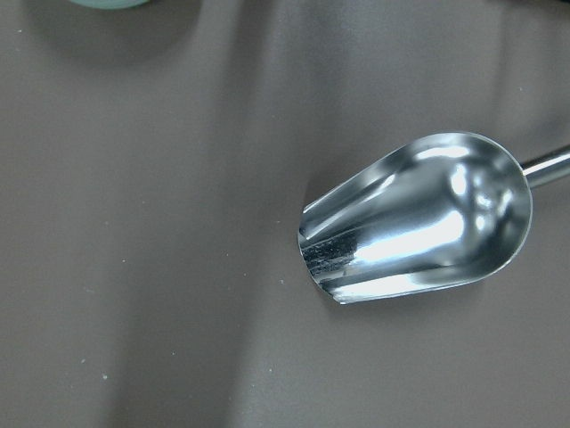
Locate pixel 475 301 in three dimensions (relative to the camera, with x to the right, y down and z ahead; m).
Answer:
(0.135, 0.064, 0.295)

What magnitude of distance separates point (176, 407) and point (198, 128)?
200mm

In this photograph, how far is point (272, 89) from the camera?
302mm

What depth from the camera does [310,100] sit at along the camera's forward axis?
0.988ft

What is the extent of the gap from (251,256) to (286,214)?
0.129 ft

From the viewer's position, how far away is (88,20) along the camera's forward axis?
1.000 feet

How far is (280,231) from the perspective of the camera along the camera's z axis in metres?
0.297

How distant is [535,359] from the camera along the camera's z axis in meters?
0.293

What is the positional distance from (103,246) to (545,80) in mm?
344

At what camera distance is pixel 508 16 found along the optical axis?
0.997 ft

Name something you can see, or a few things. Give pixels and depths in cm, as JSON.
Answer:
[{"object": "metal scoop", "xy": [419, 218], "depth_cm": 27.5}]

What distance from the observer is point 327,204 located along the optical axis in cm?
28.0

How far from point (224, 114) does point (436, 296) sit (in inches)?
7.94

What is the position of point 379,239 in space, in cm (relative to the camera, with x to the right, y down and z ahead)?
(6.3, 1.8, 27.9)

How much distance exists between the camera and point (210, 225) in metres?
0.298
